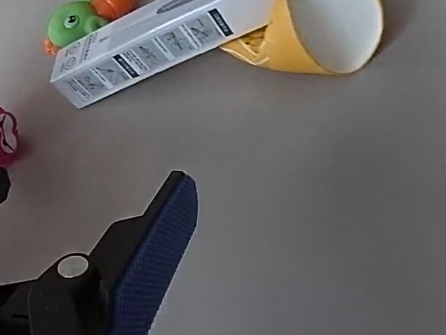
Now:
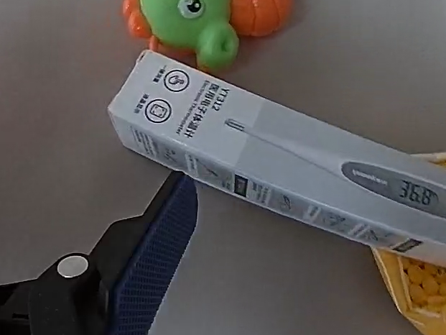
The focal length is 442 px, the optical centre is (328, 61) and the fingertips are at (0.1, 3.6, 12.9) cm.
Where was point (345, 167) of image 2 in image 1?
[158, 10]
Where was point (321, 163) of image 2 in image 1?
[147, 18]
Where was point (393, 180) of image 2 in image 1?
out of view
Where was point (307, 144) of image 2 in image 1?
[138, 17]
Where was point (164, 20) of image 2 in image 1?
[61, 36]
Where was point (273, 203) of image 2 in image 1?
[145, 62]
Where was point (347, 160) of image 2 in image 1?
[159, 6]
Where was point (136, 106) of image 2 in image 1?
[60, 70]
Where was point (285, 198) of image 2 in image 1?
[143, 49]
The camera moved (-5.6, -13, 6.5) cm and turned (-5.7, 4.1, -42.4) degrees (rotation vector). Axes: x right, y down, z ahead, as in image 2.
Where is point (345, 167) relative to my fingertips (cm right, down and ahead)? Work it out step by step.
Same point in image 1: (158, 10)
Lens distortion: significant, but it mostly cancels in the depth
Corrected for the turn = (158, 10) rotated by (5.7, -4.1, 42.4) degrees = (218, -153)
Disparity in y = -153 - 167 = -320 px
Pixels from centre = -153 - 61 = -214 px
Depth = (focal length * move down - pixels from centre * move ahead) / disparity = (442 * (-13) - (-214) * 6.5) / (-320) = (-5746 - (-1391)) / (-320) = -4355 / (-320) = 13.6 cm
Right of the camera = (x - centre x) * depth / focal length = (345 - 328) * 13.6 / 442 = 0.5 cm
Down from the camera = (y - centre y) * depth / focal length = (167 - 61) * 13.6 / 442 = 3.3 cm
From the fingertips = (right, down, depth) - fingertips = (0.5, 3.3, 13.6) - (0.1, 3.6, 12.9) = (0.4, -0.3, 0.7) cm
Between the fingers? maybe
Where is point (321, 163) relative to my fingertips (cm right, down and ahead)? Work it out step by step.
Same point in image 1: (147, 18)
Lens distortion: significant, but it mostly cancels in the depth
Corrected for the turn = (147, 18) rotated by (5.7, -4.1, 42.4) degrees = (204, -155)
Disparity in y = -155 - 163 = -318 px
Pixels from centre = -155 - 61 = -216 px
Depth = (focal length * move down - pixels from centre * move ahead) / disparity = (442 * (-13) - (-216) * 6.5) / (-318) = (-5746 - (-1404)) / (-318) = -4342 / (-318) = 13.7 cm
Right of the camera = (x - centre x) * depth / focal length = (321 - 328) * 13.7 / 442 = -0.2 cm
Down from the camera = (y - centre y) * depth / focal length = (163 - 61) * 13.7 / 442 = 3.2 cm
From the fingertips = (right, down, depth) - fingertips = (-0.2, 3.2, 13.7) - (0.1, 3.6, 12.9) = (-0.3, -0.4, 0.8) cm
Between the fingers? maybe
